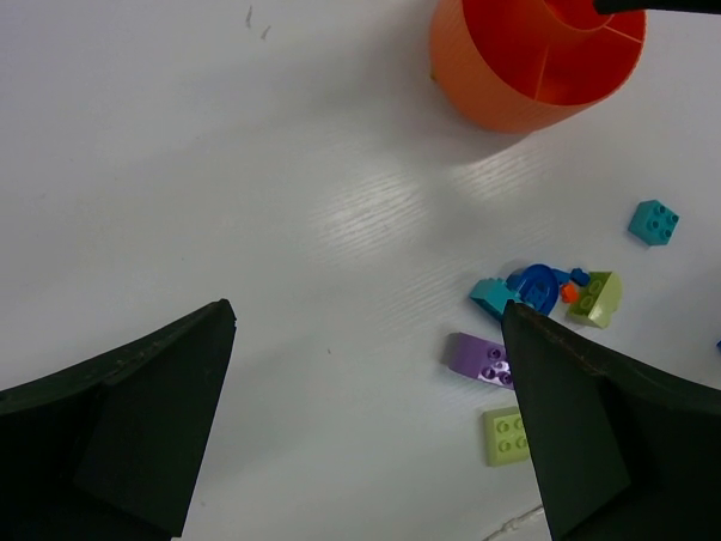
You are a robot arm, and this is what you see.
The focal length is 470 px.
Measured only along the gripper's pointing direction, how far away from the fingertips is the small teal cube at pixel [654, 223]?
Close to 8.5 in.
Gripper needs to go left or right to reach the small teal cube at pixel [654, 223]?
My answer: right.
